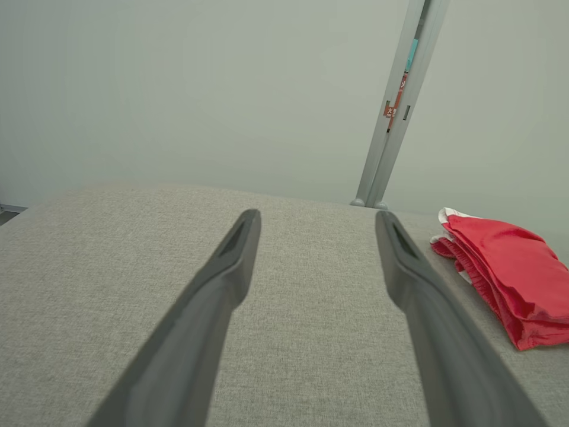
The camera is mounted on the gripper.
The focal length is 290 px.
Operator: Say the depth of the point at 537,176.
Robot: About 28.2 inches
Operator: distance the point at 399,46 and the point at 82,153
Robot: About 31.5 inches
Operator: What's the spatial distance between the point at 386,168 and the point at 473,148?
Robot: About 8.9 inches
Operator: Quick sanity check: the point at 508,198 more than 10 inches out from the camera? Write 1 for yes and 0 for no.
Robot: 1
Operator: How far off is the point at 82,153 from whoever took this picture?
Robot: About 29.7 inches
